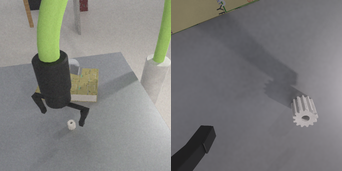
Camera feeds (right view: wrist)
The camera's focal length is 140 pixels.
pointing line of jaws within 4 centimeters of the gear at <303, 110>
Yes
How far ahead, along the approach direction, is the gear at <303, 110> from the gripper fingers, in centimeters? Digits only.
1.4
